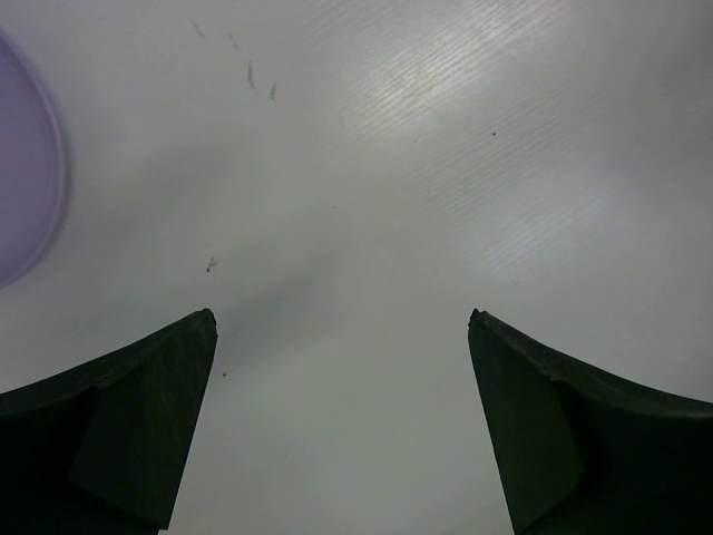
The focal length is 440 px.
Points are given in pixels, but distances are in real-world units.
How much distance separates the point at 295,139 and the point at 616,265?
0.269 meters

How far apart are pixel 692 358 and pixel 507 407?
374 mm

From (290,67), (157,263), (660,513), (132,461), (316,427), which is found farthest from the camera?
(316,427)

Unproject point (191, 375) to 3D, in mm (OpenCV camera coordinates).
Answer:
(-50, 32, 128)

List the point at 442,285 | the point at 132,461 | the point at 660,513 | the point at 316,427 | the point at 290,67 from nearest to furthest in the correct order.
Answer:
the point at 660,513, the point at 132,461, the point at 290,67, the point at 442,285, the point at 316,427

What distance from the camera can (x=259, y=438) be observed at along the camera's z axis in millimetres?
354

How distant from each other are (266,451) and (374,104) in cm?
28.3

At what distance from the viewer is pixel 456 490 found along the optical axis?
0.393m

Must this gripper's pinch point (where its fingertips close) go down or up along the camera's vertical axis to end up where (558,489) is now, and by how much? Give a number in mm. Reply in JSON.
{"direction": "down", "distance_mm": 25}

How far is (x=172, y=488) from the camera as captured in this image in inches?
4.57

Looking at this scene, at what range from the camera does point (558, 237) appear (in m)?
0.335

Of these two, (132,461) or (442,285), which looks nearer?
(132,461)

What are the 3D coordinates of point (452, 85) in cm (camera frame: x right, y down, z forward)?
(6.2, -12.4, 29.4)

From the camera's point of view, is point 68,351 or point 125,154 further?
point 68,351

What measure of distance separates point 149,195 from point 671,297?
1.360 feet

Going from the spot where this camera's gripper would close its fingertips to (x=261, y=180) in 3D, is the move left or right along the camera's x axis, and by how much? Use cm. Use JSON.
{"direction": "left", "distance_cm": 6.1}

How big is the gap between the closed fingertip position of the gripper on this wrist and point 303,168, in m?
0.175

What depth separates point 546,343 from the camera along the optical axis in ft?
1.181

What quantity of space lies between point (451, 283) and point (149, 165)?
0.751ft

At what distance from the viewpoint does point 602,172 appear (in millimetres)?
324

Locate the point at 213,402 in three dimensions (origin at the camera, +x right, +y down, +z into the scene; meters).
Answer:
(-0.115, 0.106, 0.340)

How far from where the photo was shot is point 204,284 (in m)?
0.313

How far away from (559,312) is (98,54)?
374 millimetres

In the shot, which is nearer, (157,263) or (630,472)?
(630,472)

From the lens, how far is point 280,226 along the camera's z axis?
12.11 inches

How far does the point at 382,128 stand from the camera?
11.69 inches

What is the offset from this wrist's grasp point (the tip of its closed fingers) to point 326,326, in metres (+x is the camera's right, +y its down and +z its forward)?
(-0.019, 0.026, 0.184)
